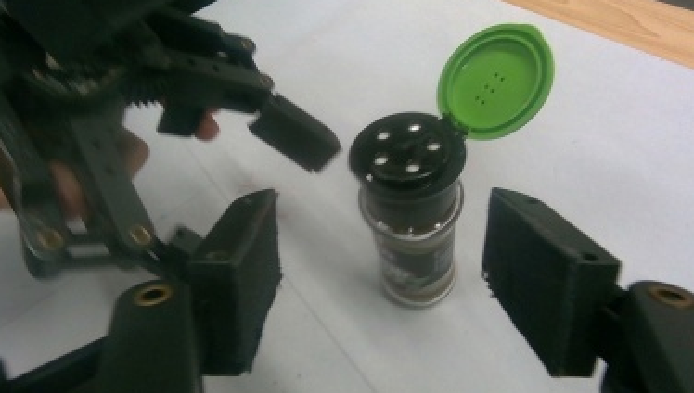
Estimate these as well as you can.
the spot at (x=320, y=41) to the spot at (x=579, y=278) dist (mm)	349
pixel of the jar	(x=412, y=217)
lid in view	yes
